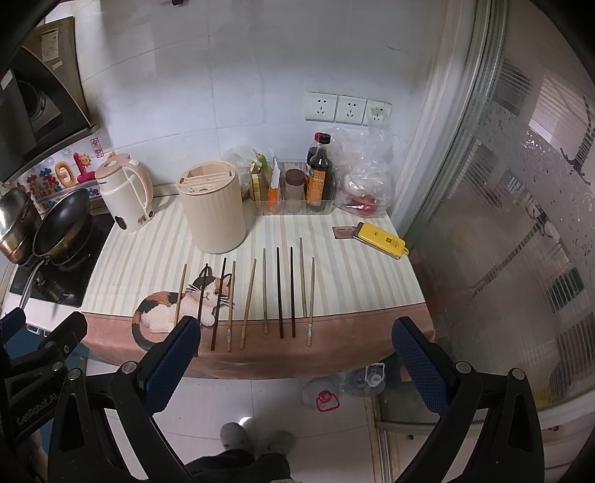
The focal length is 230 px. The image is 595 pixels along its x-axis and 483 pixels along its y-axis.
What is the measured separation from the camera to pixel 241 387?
104.9 cm

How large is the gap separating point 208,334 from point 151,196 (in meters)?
0.465

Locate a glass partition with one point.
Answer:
(501,222)

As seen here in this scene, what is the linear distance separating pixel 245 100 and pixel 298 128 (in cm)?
18.4

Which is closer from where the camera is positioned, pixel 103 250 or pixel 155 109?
pixel 155 109

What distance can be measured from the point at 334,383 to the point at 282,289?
0.733 metres

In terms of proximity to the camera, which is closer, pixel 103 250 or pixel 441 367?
pixel 441 367

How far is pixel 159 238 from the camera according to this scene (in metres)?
0.628

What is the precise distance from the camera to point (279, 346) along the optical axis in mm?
472

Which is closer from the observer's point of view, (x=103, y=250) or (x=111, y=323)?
(x=111, y=323)

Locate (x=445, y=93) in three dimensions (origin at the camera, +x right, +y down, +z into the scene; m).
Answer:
(0.391, -0.415, 0.392)

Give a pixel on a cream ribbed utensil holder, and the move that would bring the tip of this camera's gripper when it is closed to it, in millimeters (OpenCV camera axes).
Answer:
(214, 207), offset (-181, -134, 349)

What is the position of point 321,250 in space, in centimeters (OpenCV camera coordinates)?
(7.3, -0.5, 64.0)

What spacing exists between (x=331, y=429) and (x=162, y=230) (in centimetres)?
121.3

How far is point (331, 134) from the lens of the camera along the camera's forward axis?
647mm

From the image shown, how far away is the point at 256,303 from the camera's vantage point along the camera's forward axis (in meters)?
0.532

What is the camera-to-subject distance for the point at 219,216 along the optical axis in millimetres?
506

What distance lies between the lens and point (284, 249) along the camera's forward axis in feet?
2.072

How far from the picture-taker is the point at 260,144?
66.4 cm
